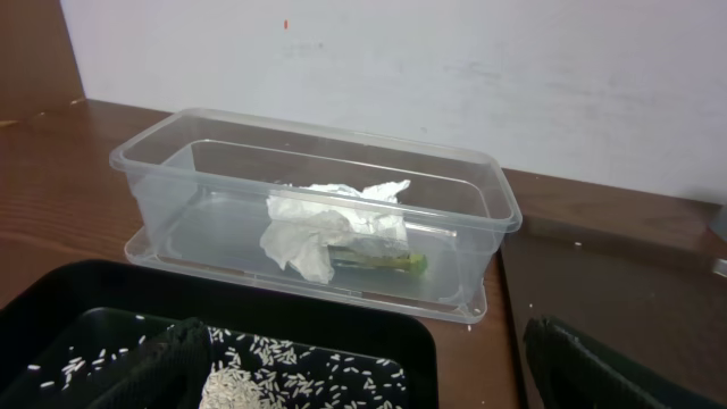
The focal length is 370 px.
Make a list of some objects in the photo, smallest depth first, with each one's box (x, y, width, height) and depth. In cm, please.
- clear plastic container: [110, 109, 411, 215], 27.7 cm
- black tray: [0, 261, 437, 148], 27.9 cm
- white crumpled tissue: [260, 180, 150, 104], 30.5 cm

